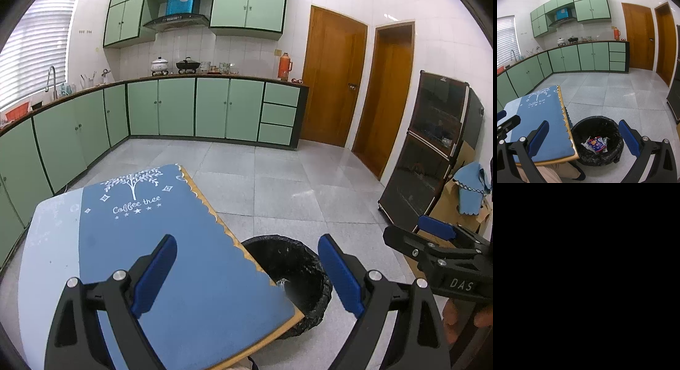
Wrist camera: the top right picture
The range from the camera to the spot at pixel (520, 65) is 133 cm.
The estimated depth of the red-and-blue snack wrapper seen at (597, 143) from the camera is 59 cm.
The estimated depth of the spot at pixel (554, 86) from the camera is 65 cm.
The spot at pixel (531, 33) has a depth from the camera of 184 cm.
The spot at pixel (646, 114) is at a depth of 90 cm.
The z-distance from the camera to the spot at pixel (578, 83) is 177 cm.
